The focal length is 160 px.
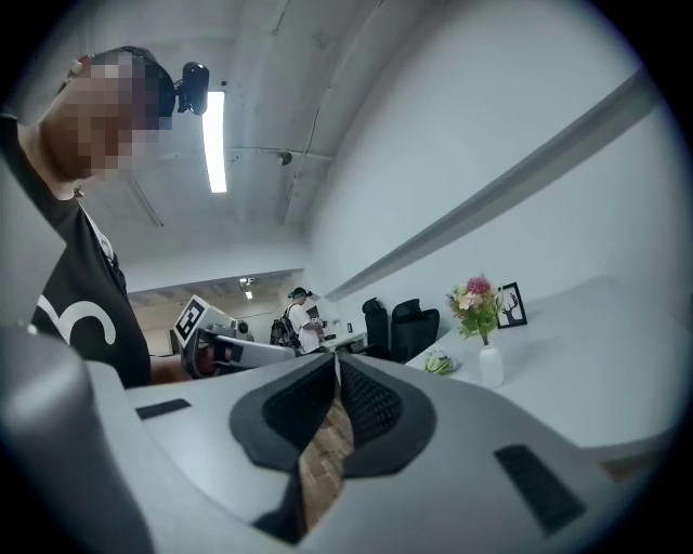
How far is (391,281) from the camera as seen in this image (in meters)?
1.685

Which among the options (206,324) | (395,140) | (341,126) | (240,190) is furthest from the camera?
(240,190)

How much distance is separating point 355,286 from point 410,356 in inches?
51.51

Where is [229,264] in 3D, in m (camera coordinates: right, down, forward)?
(-1.955, -0.205, 2.556)

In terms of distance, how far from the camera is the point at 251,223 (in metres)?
2.931

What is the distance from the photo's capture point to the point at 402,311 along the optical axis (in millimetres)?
1328

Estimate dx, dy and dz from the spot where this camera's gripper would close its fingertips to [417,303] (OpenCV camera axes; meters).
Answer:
(0.600, 0.158, 1.072)

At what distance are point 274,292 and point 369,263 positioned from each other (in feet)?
12.703

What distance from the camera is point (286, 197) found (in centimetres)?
262.2

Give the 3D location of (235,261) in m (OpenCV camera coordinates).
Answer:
(-1.864, -0.265, 2.622)

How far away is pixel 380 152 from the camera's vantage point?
4.271ft

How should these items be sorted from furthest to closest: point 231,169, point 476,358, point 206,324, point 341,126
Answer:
point 231,169, point 341,126, point 476,358, point 206,324

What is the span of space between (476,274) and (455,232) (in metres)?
0.340

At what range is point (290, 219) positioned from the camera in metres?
3.135

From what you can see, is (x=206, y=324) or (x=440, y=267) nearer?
(x=206, y=324)

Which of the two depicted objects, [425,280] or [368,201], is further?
[368,201]

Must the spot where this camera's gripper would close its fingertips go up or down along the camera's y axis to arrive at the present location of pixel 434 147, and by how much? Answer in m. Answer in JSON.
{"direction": "up", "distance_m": 0.955}

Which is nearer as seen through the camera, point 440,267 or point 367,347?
point 440,267

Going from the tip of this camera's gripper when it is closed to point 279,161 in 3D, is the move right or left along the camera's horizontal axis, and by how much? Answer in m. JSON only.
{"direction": "left", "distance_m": 0.680}

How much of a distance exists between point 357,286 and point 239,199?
2.404m

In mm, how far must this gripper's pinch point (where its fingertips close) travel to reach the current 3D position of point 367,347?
1454

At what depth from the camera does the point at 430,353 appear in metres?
0.550

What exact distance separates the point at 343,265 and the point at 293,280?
196.2 cm

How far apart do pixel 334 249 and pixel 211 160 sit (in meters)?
1.870

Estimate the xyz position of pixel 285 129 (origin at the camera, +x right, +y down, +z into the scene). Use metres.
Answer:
(-0.626, -1.681, 1.442)

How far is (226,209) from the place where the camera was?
250.6 cm

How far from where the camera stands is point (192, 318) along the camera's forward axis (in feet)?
0.585
